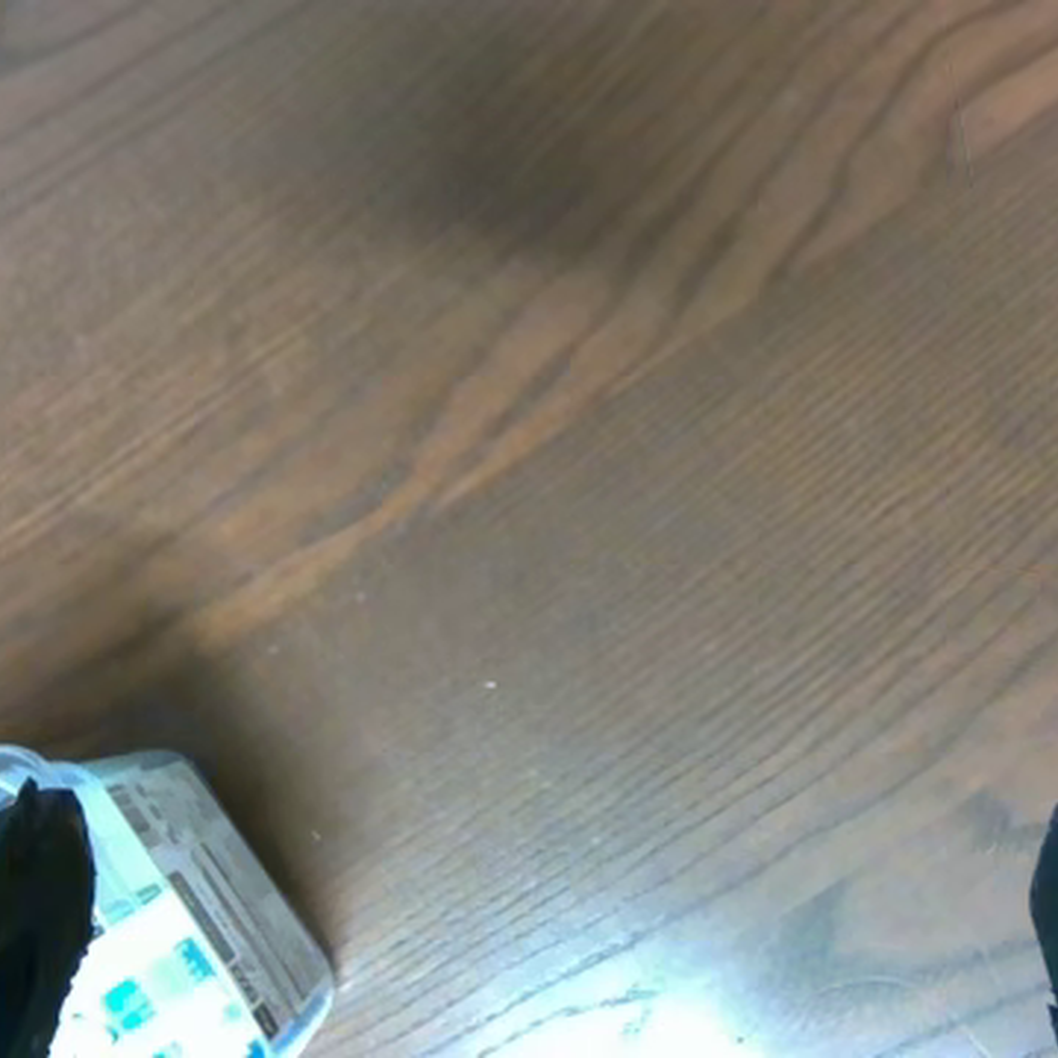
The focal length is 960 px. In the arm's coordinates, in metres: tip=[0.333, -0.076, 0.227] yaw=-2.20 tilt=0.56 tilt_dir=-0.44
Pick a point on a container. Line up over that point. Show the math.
Container: pixel (201, 983)
Going straight down, the gripper lands at: (641, 708)
Error right in the picture ≈ -0.125 m
Error up in the picture ≈ -0.078 m
Picture right, in the arm's axes = (cos(yaw), sin(yaw)) = (cos(-2.20), sin(-2.20)) = (-0.589, -0.808)
Picture up, in the arm's axes = (-sin(yaw), cos(yaw)) = (0.808, -0.589)
Move = error right × picture right + error up × picture up = -0.125 × (-0.589, -0.808) + (-0.078) × (0.808, -0.589) = (0.011, 0.147) m
New position = tip + move = (0.333, -0.076) + (0.011, 0.147) = (0.344, 0.071) m
Length of the move = √(0.011² + 0.147²) = 0.147 m
Already lined up (within 0.02 m)? 0.147 ≥ 0.02, so no
